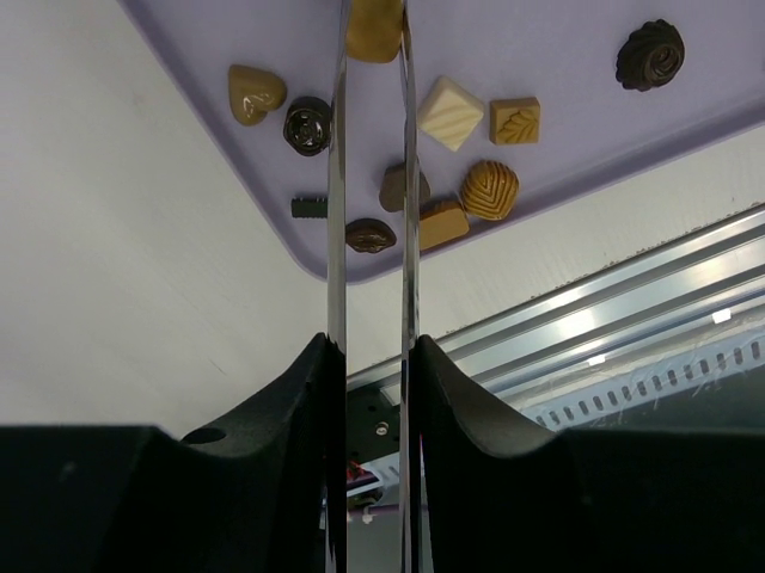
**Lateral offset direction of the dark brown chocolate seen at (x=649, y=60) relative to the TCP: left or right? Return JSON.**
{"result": "right"}

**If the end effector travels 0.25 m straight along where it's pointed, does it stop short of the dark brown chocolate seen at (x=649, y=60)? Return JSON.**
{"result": false}

